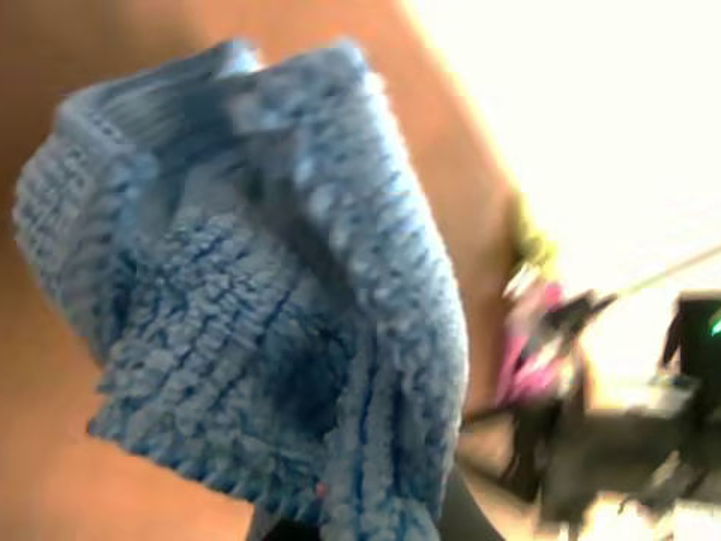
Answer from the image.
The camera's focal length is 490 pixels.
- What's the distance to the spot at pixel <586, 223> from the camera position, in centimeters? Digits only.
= 75.7
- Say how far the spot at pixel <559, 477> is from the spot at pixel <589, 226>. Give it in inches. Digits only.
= 22.9
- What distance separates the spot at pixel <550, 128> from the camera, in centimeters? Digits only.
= 53.6
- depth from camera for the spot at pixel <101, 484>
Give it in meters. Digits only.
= 0.168
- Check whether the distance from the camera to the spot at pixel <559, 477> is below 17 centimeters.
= no
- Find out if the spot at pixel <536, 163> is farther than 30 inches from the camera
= no
